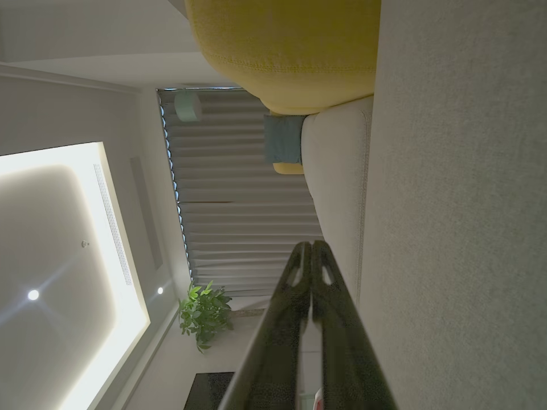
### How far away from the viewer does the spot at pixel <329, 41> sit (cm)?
48 centimeters

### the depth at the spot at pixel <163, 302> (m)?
4.10 meters

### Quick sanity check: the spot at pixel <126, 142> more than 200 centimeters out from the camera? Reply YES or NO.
YES

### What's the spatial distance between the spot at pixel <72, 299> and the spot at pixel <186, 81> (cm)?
236 centimeters

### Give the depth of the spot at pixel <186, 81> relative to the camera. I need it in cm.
318 centimeters

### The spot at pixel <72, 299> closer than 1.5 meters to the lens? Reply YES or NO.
NO

